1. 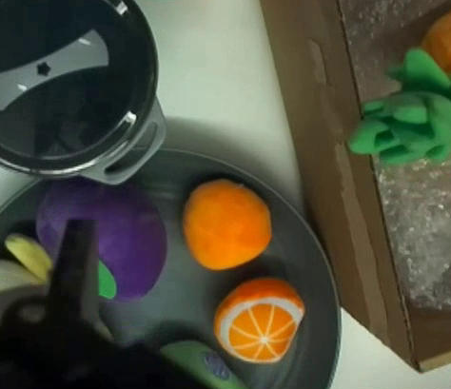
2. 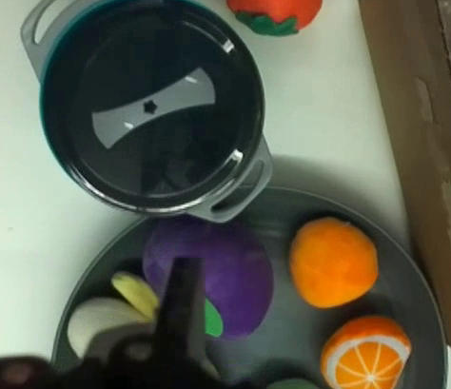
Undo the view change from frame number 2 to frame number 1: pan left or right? left
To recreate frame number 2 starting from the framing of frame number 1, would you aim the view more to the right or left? left
